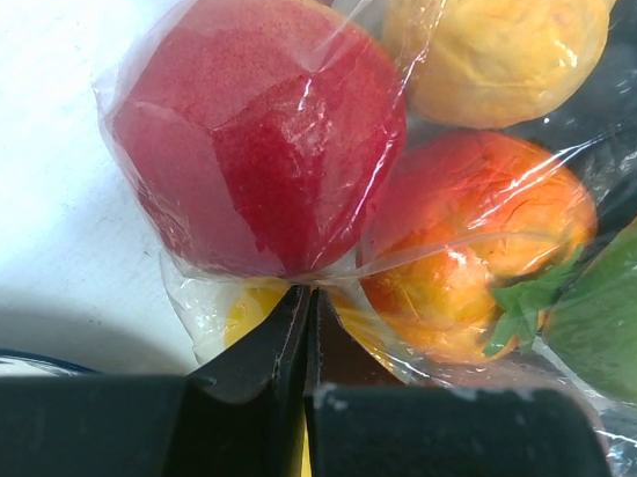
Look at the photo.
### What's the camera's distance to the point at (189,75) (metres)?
0.103 m.

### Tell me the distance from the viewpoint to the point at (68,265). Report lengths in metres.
0.168 m.

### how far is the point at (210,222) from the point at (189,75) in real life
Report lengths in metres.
0.034 m.

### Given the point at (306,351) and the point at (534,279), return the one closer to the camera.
The point at (306,351).

